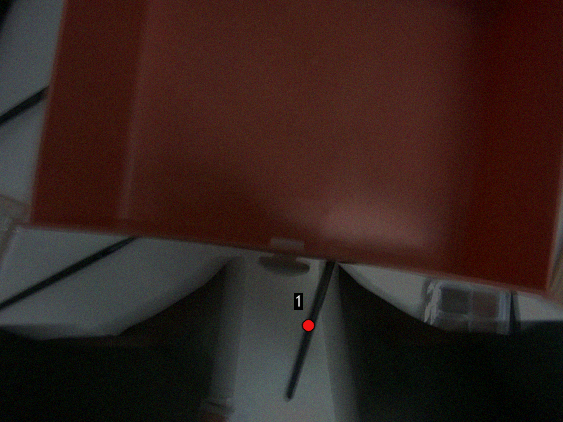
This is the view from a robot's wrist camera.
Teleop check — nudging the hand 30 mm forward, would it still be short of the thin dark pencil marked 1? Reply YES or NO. NO
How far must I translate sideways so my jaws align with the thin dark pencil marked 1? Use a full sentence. Measured sideways from the fingers, the position of the thin dark pencil marked 1 is 17 mm right.
